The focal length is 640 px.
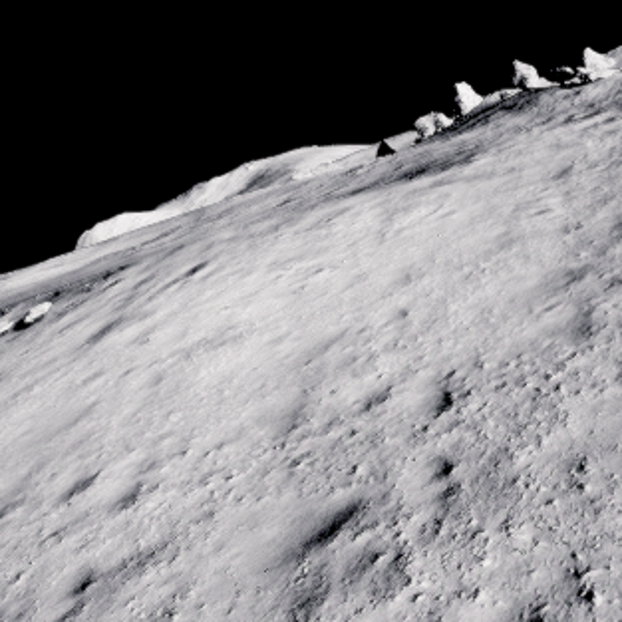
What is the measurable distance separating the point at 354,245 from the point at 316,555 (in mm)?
8921

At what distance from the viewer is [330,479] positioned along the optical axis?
7126 mm

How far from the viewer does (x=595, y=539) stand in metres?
4.81

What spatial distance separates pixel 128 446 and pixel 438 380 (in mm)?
4506

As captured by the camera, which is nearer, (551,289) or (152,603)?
(152,603)

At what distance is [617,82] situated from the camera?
116ft

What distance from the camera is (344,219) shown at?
15.6 meters

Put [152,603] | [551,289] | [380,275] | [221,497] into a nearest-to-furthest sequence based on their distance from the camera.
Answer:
[152,603] → [221,497] → [551,289] → [380,275]

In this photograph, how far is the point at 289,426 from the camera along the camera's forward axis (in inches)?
337

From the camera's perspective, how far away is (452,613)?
4741mm

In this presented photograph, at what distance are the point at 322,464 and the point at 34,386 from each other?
712 cm

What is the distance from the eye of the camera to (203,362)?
1101cm

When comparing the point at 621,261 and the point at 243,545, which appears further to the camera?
the point at 621,261

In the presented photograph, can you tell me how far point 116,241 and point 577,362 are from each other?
3128 centimetres

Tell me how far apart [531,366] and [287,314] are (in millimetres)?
5193

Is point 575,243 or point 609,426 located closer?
point 609,426

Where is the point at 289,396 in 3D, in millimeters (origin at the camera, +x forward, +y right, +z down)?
(9231, -284, 1248)

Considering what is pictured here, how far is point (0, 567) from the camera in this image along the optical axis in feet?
26.5

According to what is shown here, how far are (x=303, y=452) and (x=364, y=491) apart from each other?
140 cm

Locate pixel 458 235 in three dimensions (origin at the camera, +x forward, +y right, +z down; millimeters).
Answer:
(12969, 2989, -1480)

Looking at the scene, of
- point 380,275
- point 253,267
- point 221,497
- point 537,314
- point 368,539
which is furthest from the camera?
point 253,267

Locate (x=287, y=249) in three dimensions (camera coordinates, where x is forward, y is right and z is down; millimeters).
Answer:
(14718, -416, -1236)

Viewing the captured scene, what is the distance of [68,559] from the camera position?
7679 mm
